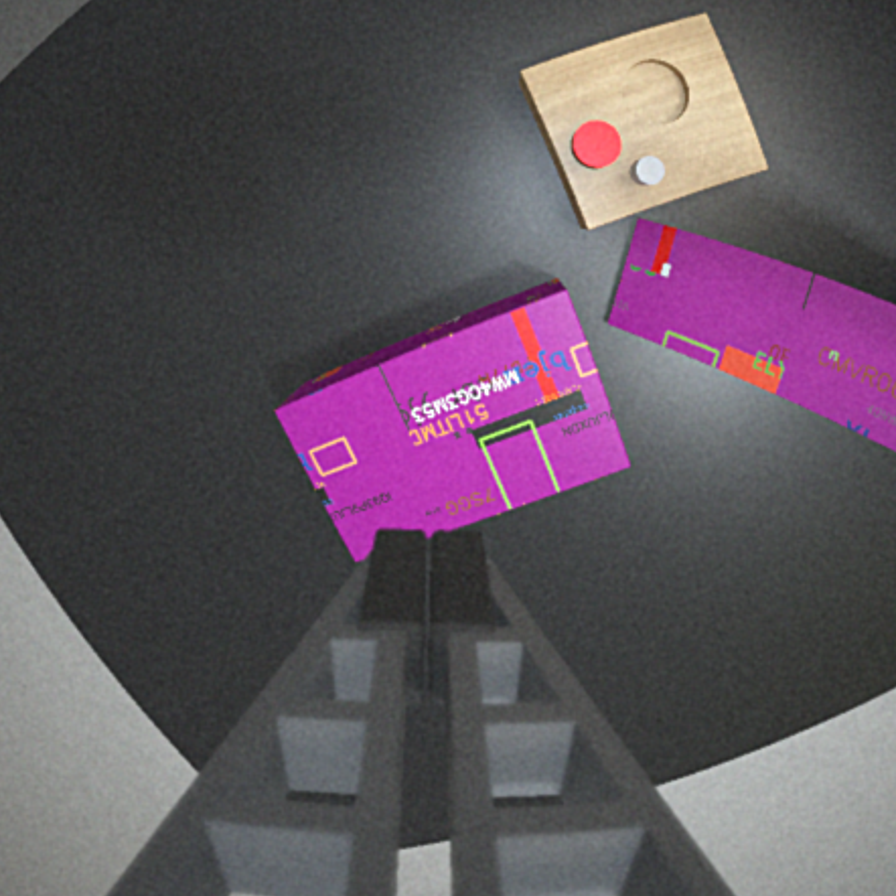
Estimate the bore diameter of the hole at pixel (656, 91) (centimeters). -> 4 cm
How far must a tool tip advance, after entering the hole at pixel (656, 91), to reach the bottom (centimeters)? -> 1 cm
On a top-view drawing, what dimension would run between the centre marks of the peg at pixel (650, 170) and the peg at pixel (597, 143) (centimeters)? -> 3 cm
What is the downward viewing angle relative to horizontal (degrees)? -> 68°
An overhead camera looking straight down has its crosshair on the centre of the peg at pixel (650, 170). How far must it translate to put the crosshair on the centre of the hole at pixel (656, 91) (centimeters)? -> 5 cm
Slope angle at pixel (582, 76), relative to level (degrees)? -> 0°
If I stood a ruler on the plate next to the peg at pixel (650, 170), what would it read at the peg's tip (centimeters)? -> 2 cm
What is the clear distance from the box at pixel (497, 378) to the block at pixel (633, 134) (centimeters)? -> 4 cm
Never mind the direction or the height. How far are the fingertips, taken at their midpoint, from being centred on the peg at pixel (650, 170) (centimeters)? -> 13 cm
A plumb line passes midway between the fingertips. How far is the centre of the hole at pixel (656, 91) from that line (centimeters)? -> 17 cm
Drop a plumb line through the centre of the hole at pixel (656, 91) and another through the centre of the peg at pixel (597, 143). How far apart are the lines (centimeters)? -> 5 cm
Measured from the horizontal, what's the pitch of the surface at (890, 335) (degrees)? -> 40°
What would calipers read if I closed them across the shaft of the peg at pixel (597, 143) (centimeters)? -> 3 cm
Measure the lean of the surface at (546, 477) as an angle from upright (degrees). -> 90°
